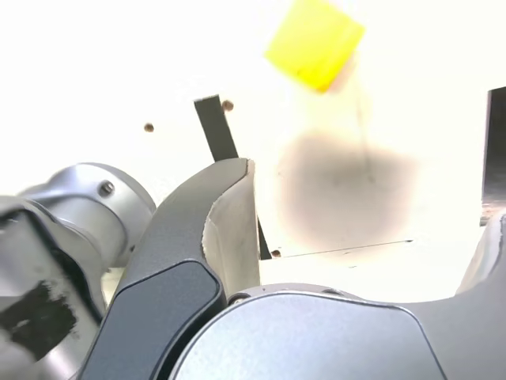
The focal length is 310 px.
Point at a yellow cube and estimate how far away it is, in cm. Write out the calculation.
Location: (317, 39)
Opposite edges: (283, 24), (346, 60)
Size in the image = sqrt((346 - 283)^2 + (60 - 24)^2) = 73 px
True size ≈ 3.8 cm
Depth = focal length * true size / size in the image = 310 * 3.8 / 73 = 16.1 cm
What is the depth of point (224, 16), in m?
0.20
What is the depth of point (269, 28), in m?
0.20
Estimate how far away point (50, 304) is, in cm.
17.5
